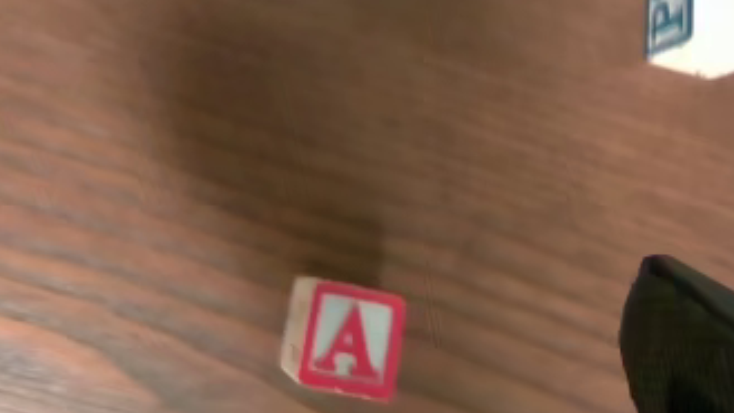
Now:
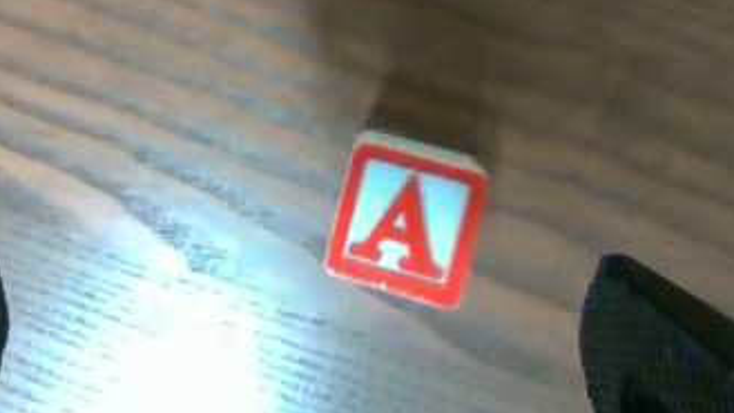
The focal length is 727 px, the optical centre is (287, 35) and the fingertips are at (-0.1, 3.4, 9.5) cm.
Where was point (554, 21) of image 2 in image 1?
[422, 191]
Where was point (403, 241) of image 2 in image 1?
[350, 353]
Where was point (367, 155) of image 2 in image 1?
[321, 289]
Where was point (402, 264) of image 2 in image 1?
[351, 371]
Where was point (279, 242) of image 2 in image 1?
[240, 374]
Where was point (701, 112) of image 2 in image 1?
[519, 251]
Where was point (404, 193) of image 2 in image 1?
[350, 316]
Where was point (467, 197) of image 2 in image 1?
[391, 316]
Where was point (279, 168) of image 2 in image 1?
[235, 313]
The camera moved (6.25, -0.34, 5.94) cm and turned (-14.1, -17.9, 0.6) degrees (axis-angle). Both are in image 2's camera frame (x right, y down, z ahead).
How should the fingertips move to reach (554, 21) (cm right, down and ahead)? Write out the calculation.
In image 1: (422, 191)
Lens distortion: small
Corrected for the turn = (422, 191) rotated by (14.1, 17.9, -0.6) degrees = (676, 13)
Disparity in x = 676 - 554 = 122 px
Pixels from centre = 676 - 287 = 389 px
Depth = (focal length × move right - pixels from centre × move ahead) / disparity = (727 × 6.25 - 389 × 5.94) / 122 = (4543.75 - 2310.66) / 122 = 2233.09 / 122 = 18.3 cm
Right of the camera = (x - centre x) × depth / focal length = (554 - 287) × 18.3 / 727 = 6.7 cm
Down from the camera = (y - centre y) × depth / focal length = (21 - 35) × 18.3 / 727 = -0.4 cm
Offset = (right, down, depth) - fingertips = (6.7, -0.4, 18.3) - (-0.1, 3.4, 9.5) = (6.8, -3.8, 8.8) cm
If I closed now, would that point be between the fingertips? no
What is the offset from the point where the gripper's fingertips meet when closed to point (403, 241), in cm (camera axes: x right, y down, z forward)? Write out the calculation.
In image 1: (350, 353)
Lens distortion: small
Corrected for the turn = (350, 353) rotated by (14.1, 17.9, -0.6) degrees = (583, 170)
Disparity in x = 583 - 403 = 180 px
Pixels from centre = 583 - 287 = 296 px
Depth = (focal length × move right - pixels from centre × move ahead) / disparity = (727 × 6.25 - 296 × 5.94) / 180 = (4543.75 - 1758.24) / 180 = 2785.51 / 180 = 15.5 cm
Right of the camera = (x - centre x) × depth / focal length = (403 - 287) × 15.5 / 727 = 2.5 cm
Down from the camera = (y - centre y) × depth / focal length = (241 - 35) × 15.5 / 727 = 4.4 cm
Offset = (right, down, depth) - fingertips = (2.5, 4.4, 15.5) - (-0.1, 3.4, 9.5) = (2.6, 1.0, 6.0) cm
If I closed now, would that point be between the fingertips? no
